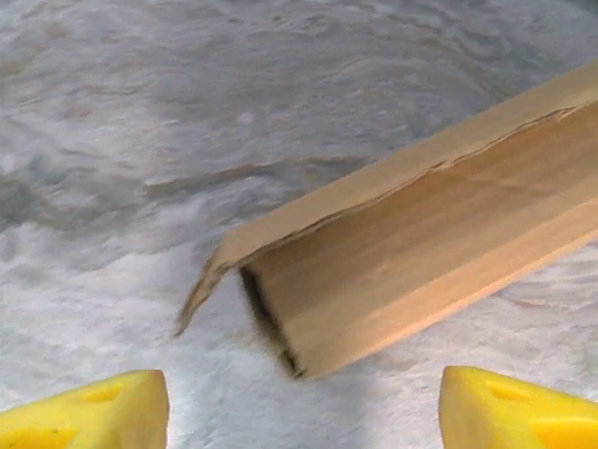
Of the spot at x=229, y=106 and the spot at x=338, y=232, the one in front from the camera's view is the spot at x=338, y=232.
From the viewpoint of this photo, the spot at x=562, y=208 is 180 millimeters away.
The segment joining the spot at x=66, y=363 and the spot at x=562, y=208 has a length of 312 millimeters.
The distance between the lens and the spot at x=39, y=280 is 352 millimeters.
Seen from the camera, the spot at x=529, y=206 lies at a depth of 180 millimeters.
